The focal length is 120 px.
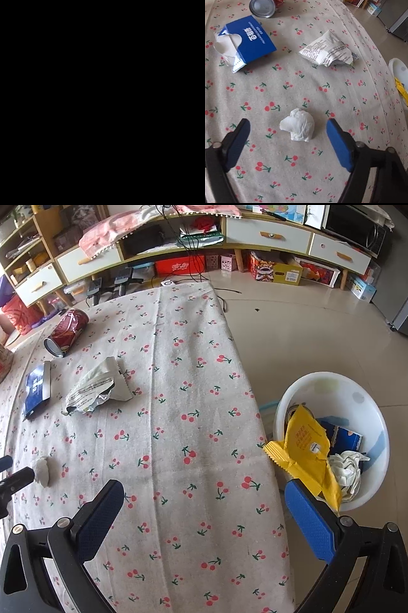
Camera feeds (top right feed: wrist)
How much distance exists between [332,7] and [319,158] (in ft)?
1.148

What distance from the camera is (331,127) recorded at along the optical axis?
105 mm

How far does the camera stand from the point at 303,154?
0.141m

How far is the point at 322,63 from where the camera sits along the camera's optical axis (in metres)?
0.161

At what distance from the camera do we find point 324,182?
0.138 meters

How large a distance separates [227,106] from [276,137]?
70 mm

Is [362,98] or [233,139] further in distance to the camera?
[362,98]

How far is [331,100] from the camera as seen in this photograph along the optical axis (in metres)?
0.172

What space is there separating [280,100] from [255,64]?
0.199 ft

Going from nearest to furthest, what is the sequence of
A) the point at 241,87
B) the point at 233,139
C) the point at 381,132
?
the point at 233,139, the point at 241,87, the point at 381,132

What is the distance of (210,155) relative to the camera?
0.166ft

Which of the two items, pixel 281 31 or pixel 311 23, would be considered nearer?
pixel 281 31

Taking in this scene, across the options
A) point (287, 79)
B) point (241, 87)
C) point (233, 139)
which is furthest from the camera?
point (287, 79)

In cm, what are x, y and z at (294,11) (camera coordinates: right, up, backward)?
(-1.8, 18.9, -20.3)

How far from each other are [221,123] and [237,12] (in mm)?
211

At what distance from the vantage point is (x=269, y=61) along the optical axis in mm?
157

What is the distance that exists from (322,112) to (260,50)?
11.7cm

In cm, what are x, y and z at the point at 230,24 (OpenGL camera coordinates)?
(-11.4, 11.8, -13.0)

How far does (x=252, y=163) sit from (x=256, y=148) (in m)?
0.021

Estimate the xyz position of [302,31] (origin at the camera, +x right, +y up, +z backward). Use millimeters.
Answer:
(-4, 126, -192)

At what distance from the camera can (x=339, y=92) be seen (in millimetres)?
180

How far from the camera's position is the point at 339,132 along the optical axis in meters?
0.092
